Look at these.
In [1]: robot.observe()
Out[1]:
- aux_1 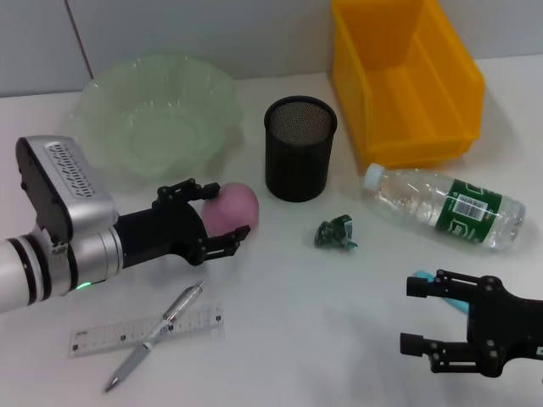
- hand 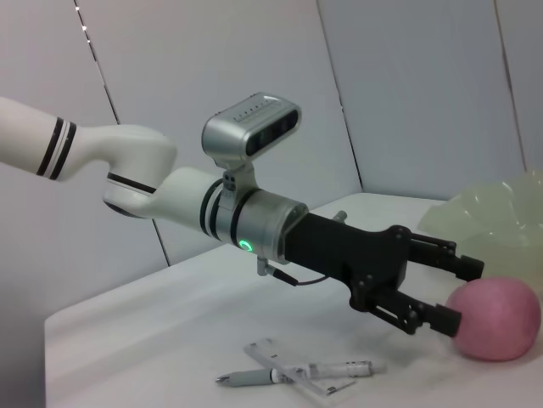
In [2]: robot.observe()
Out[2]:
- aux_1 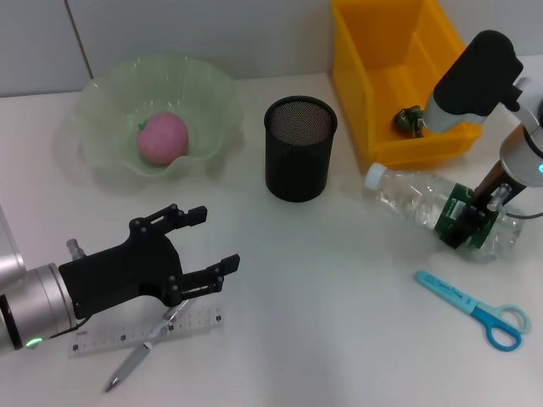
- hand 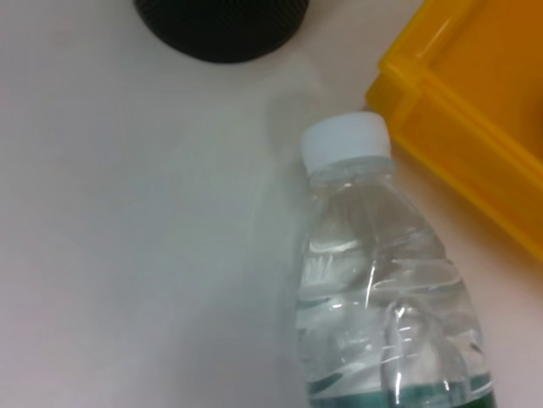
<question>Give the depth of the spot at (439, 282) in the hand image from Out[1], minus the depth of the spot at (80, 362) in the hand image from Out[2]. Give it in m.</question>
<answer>0.349</answer>
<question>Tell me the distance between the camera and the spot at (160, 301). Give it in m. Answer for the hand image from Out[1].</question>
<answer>0.718</answer>
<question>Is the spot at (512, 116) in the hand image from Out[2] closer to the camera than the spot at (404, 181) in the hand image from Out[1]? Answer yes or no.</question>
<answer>yes</answer>
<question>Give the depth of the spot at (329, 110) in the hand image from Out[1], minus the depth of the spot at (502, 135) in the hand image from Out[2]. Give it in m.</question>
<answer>0.794</answer>
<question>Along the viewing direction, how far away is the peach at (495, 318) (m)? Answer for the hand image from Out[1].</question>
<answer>0.360</answer>
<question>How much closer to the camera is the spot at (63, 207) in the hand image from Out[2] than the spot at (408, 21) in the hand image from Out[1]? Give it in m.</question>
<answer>0.535</answer>
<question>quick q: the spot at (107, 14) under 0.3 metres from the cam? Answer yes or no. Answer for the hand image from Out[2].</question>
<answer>yes</answer>
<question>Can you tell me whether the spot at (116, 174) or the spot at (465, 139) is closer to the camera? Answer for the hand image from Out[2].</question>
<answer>spot at (465, 139)</answer>
